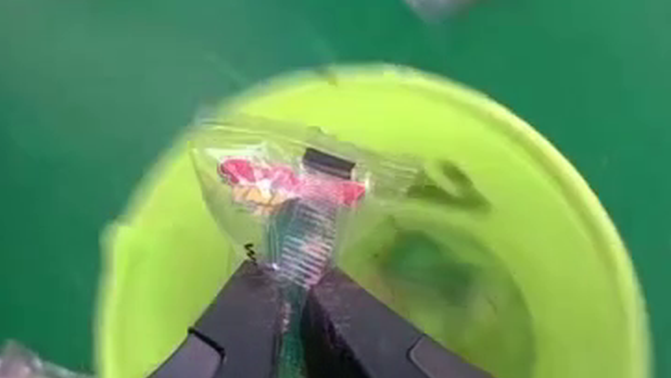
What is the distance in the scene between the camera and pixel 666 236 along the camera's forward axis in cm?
25.5

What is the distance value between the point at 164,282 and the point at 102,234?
141mm

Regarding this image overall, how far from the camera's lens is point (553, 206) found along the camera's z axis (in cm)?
17.5

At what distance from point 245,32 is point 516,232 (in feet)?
0.626

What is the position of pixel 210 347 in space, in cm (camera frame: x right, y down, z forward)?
(-1.5, 1.9, 7.0)

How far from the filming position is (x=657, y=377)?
244 millimetres

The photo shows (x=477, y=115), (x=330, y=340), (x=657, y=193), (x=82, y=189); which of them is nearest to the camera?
(x=330, y=340)

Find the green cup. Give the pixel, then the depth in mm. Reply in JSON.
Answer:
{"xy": [397, 230], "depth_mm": 270}

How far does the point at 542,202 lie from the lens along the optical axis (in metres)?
0.181

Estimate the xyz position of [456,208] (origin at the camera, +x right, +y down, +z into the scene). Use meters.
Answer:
(0.046, 0.008, 0.245)

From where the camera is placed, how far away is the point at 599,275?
6.31 inches

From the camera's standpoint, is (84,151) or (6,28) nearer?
(84,151)

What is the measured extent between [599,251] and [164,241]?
129mm

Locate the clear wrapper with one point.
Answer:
(291, 252)

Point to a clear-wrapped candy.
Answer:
(284, 193)

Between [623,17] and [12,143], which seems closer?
[623,17]

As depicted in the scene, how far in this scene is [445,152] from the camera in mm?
205

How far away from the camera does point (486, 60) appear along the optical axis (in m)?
0.294

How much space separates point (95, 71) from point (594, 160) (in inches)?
10.90

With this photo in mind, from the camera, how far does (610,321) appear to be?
158mm
